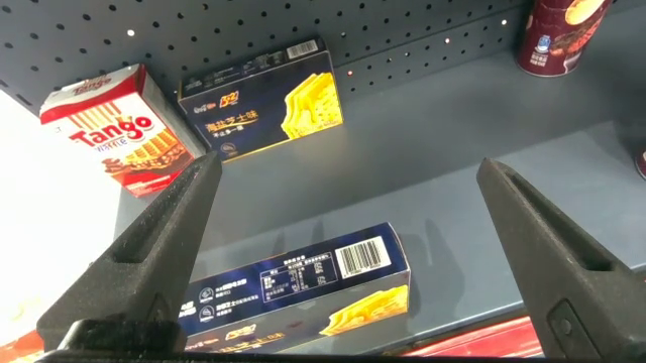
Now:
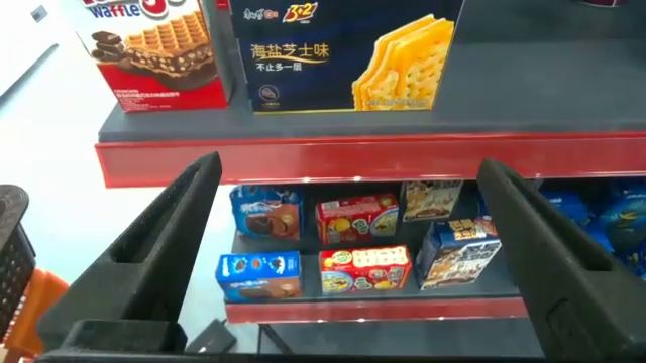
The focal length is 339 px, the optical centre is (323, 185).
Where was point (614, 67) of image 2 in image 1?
[577, 175]
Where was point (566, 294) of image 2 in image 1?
on the gripper
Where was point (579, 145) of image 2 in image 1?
hidden
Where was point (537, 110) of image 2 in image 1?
[510, 273]
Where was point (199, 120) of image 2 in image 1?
out of view
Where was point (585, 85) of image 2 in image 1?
hidden
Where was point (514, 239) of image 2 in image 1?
on the gripper
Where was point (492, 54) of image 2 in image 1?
[449, 191]
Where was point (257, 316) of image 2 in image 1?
out of view
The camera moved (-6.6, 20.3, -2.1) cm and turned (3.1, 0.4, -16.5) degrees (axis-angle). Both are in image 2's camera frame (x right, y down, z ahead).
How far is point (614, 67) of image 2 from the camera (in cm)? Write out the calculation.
Same point in image 1: (577, 175)
Lens distortion: small
With the camera's turn undone = (577, 175) rotated by (-3.1, -0.4, 16.5) degrees = (565, 265)
Shift in y = 265 - 67 = 198 px
Pixels from centre = 265 - 185 = 80 px
Depth = (focal length * move down - pixels from centre * move ahead) / shift = (339 * 20.3 - 80 * (-2.1)) / 198 = (6881.7 - (-168)) / 198 = 7049.7 / 198 = 35.6 cm
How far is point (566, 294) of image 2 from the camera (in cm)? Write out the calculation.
Same point in image 1: it moves with the camera, so can't triangulate
Depth ≈ 7.8 cm
